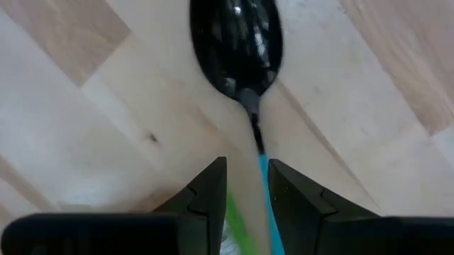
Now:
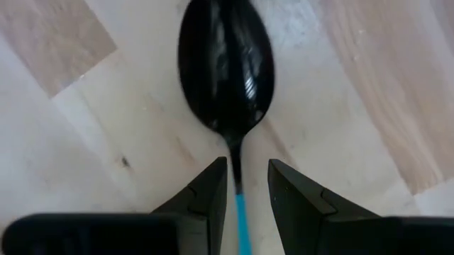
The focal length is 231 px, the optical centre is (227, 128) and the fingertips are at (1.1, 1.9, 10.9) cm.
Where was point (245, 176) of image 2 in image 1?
[266, 138]
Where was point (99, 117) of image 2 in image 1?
[124, 99]
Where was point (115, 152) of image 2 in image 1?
[142, 130]
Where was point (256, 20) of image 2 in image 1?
out of view
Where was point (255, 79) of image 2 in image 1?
[264, 35]
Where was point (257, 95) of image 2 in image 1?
[267, 53]
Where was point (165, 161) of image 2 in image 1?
[189, 132]
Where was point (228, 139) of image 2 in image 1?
[245, 105]
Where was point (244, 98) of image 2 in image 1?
[256, 55]
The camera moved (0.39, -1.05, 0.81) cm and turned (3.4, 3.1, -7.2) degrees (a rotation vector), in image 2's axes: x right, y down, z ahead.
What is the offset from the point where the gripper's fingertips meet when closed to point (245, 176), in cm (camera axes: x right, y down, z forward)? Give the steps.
Match in image 1: (266, 138)
Lens distortion: small
Corrected for the turn = (266, 138) rotated by (-3.4, -3.1, 7.2) degrees = (251, 156)
Shift in y = 156 - 176 = -20 px
Pixels from centre = 156 - 128 = 28 px
Depth = (focal length * move down - pixels from centre * move ahead) / shift = (231 * (-1.05) - 28 * 0.81) / (-20) = (-242.55 - 22.68) / (-20) = -265.23 / (-20) = 13.3 cm
Right of the camera = (x - centre x) * depth / focal length = (245 - 227) * 13.3 / 231 = 1.0 cm
Down from the camera = (y - centre y) * depth / focal length = (176 - 128) * 13.3 / 231 = 2.8 cm
Offset = (right, down, depth) - fingertips = (1.0, 2.8, 13.3) - (1.1, 1.9, 10.9) = (-0.1, 0.9, 2.4) cm
Is that point where the fingertips would close? no
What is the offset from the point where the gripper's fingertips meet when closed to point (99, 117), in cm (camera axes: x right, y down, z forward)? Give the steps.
Match in image 1: (124, 99)
Lens distortion: small
Corrected for the turn = (124, 99) rotated by (-3.4, -3.1, 7.2) degrees = (113, 99)
Shift in y = 99 - 117 = -18 px
Pixels from centre = 99 - 128 = -29 px
Depth = (focal length * move down - pixels from centre * move ahead) / shift = (231 * (-1.05) - (-29) * 0.81) / (-18) = (-242.55 - (-23.49)) / (-18) = -219.06 / (-18) = 12.2 cm
Right of the camera = (x - centre x) * depth / focal length = (99 - 227) * 12.2 / 231 = -6.8 cm
Down from the camera = (y - centre y) * depth / focal length = (117 - 128) * 12.2 / 231 = -0.6 cm
Offset = (right, down, depth) - fingertips = (-6.8, -0.6, 12.2) - (1.1, 1.9, 10.9) = (-7.9, -2.5, 1.3) cm
Is that point where the fingertips would close? no
